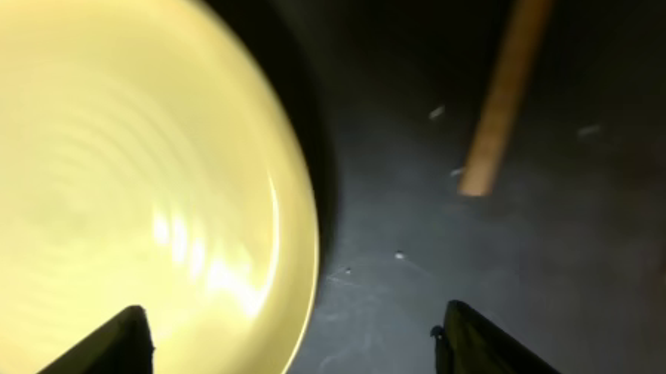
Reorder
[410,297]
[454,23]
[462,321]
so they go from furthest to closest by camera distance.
1. [410,297]
2. [454,23]
3. [462,321]

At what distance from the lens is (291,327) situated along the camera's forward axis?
16.2cm

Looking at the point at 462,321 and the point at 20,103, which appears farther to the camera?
the point at 20,103

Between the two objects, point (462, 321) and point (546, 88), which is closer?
point (462, 321)

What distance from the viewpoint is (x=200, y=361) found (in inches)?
6.71

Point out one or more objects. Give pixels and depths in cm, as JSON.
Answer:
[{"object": "plate", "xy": [39, 159], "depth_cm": 15.3}]

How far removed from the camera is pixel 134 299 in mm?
165

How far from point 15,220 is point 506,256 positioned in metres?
0.17

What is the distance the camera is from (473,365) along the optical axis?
81mm

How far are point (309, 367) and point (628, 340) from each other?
0.10 m

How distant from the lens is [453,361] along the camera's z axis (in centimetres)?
9.0

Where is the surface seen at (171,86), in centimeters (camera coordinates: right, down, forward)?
(-5.0, -3.1, 14.3)

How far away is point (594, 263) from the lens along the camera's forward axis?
14.8cm

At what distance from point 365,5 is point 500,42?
0.04 m

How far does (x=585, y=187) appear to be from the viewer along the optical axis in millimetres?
142

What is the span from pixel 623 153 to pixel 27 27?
17.9cm

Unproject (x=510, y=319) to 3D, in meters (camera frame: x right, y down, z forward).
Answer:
(0.054, 0.041, 0.156)

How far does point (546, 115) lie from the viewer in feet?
0.45
